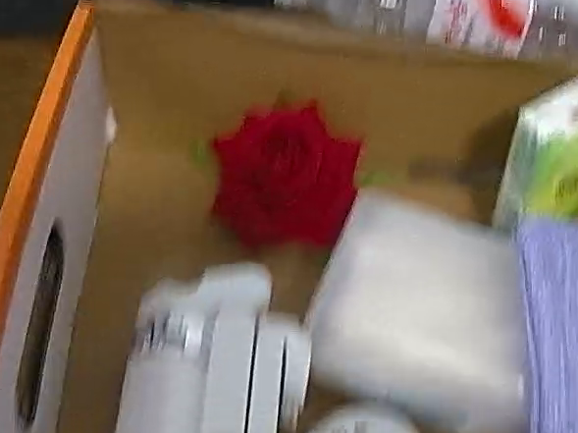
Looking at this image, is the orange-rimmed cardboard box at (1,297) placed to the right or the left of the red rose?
left
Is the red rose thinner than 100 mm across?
yes
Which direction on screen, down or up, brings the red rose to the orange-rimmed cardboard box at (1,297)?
down
